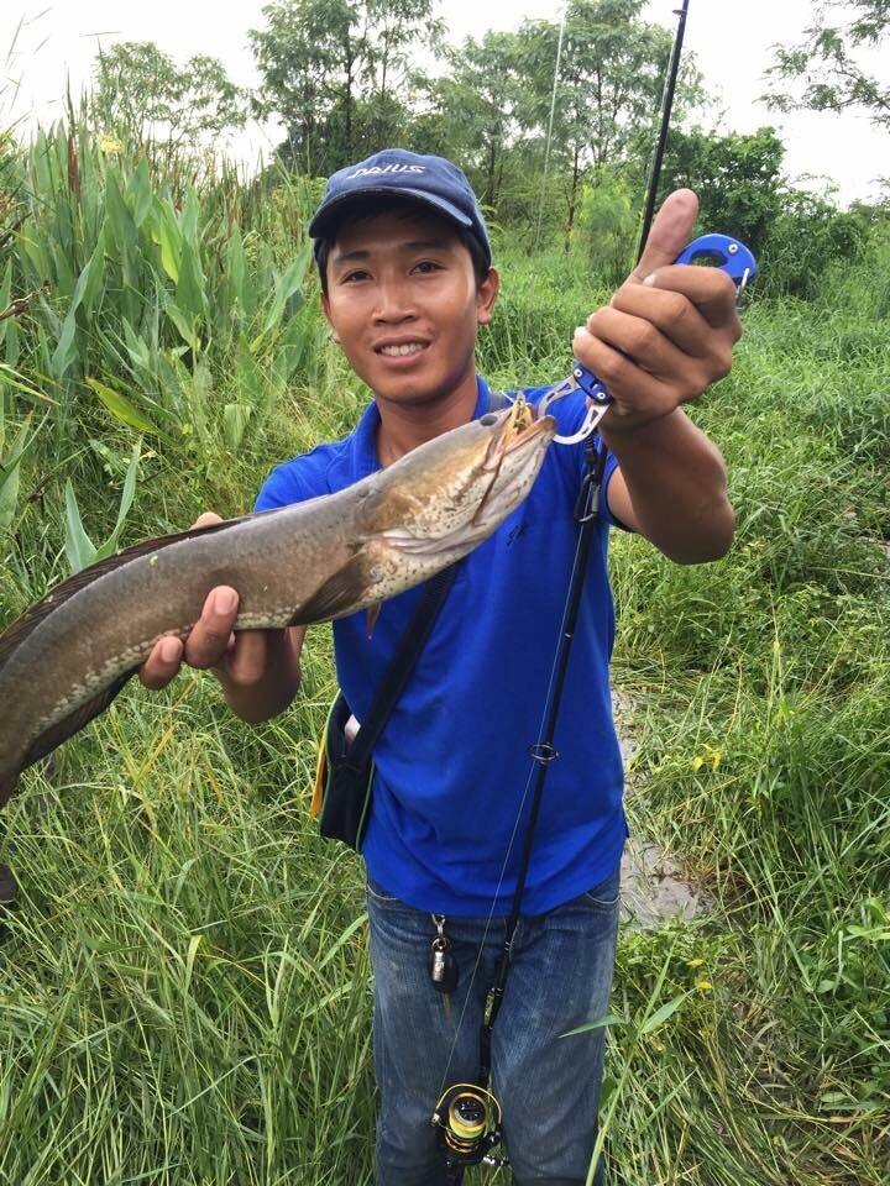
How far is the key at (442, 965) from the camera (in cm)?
166.9
